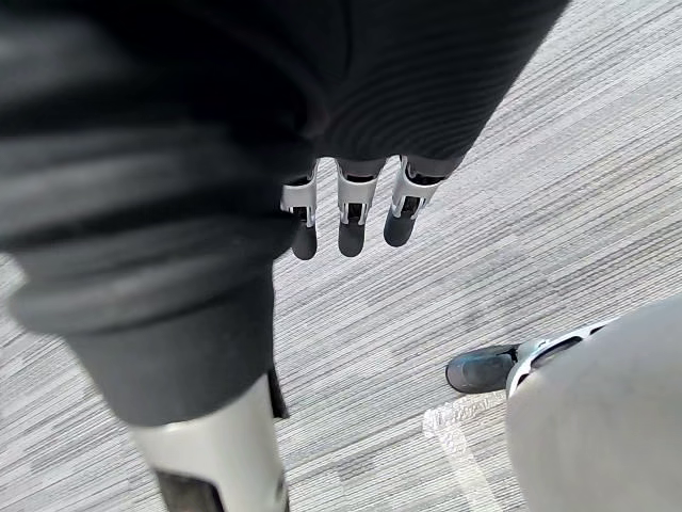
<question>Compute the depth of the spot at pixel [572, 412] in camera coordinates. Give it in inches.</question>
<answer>Roughly 6.3 inches.</answer>
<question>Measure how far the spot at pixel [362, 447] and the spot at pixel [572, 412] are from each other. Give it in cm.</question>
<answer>46.0 centimeters</answer>
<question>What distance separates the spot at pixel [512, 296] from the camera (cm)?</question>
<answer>The spot at pixel [512, 296] sits about 51.7 centimeters away.</answer>
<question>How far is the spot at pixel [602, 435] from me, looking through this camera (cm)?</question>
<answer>That's 14.0 centimeters.</answer>
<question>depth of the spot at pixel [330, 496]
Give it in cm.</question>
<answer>Depth: 55.5 centimeters.</answer>
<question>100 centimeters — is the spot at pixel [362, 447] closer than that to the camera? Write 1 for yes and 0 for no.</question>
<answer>1</answer>
